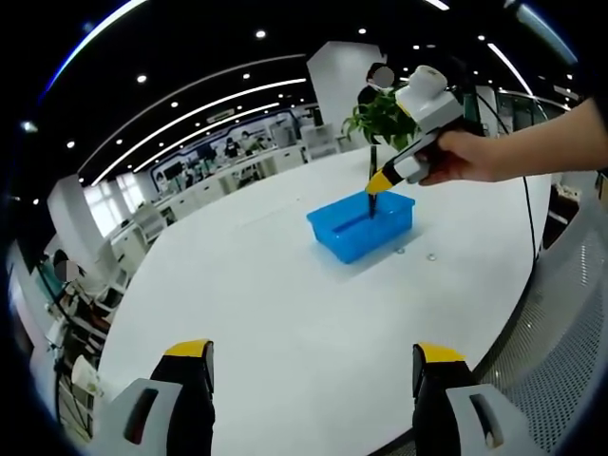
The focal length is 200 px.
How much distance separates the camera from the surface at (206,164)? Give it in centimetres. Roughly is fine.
Approximately 425 centimetres.
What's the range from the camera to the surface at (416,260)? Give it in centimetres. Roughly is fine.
Approximately 27 centimetres.
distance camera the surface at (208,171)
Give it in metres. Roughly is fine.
About 4.32 metres from the camera.
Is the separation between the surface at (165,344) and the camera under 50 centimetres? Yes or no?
yes
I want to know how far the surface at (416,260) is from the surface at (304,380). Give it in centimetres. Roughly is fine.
Around 22 centimetres, point to point.
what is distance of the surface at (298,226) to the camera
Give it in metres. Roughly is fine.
Roughly 0.46 metres from the viewpoint.
